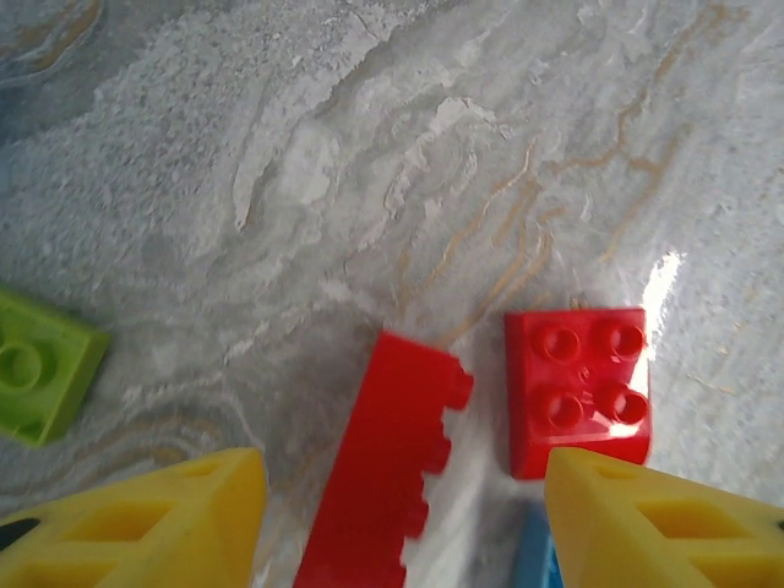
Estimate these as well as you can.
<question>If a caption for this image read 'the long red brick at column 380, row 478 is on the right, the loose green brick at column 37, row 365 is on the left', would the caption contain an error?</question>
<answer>no</answer>
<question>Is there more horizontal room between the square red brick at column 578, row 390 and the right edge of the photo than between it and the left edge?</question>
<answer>no</answer>
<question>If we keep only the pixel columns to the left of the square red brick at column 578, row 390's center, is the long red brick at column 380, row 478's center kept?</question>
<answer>yes</answer>
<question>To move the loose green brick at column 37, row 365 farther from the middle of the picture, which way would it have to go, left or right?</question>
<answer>left</answer>
